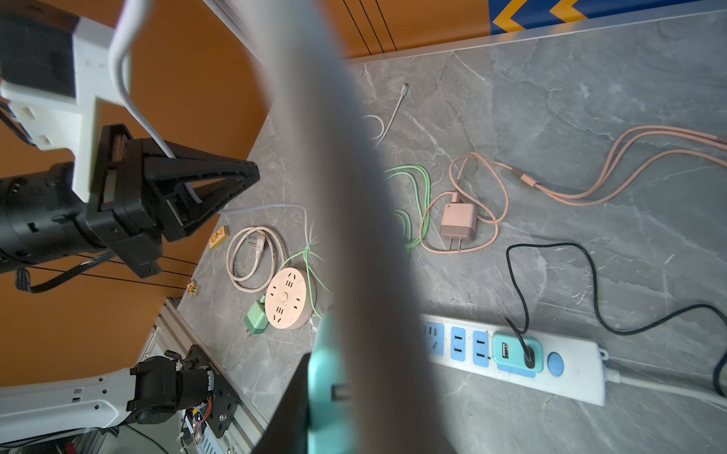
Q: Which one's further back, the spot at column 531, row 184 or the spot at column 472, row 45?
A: The spot at column 472, row 45
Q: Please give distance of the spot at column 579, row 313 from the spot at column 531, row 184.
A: 148 mm
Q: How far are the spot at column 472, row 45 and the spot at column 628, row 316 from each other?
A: 448 mm
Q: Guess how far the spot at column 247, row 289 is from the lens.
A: 551 mm
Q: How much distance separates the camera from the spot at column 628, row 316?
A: 258 mm
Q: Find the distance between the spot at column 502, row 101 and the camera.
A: 400 mm
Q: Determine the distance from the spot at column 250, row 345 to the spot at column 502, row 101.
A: 604 mm
